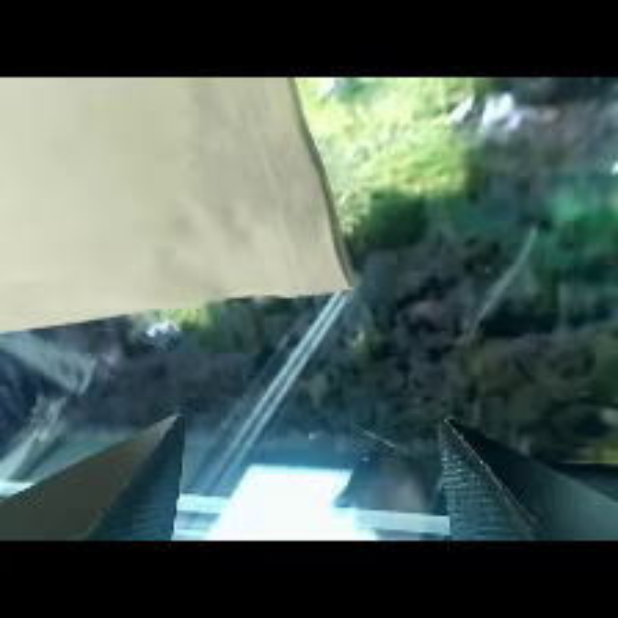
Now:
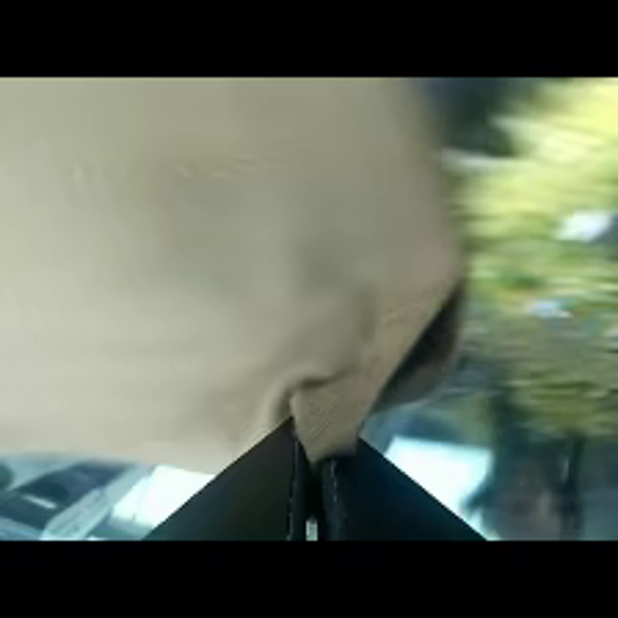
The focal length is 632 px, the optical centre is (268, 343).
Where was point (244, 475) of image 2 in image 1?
on the gripper
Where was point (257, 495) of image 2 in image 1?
on the gripper
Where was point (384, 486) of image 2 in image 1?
on the gripper
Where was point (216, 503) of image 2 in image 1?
on the gripper
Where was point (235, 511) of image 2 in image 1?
on the gripper
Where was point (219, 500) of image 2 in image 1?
on the gripper
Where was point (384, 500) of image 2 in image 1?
on the gripper
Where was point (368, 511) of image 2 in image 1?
on the gripper
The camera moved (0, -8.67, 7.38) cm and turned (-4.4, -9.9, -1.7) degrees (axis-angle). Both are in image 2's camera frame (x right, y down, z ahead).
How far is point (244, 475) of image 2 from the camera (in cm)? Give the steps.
In image 1: it moves with the camera, so can't triangulate
Estimated depth ~ 12.5 cm
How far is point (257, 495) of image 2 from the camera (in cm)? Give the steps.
In image 1: it moves with the camera, so can't triangulate
Estimated depth ~ 11.6 cm
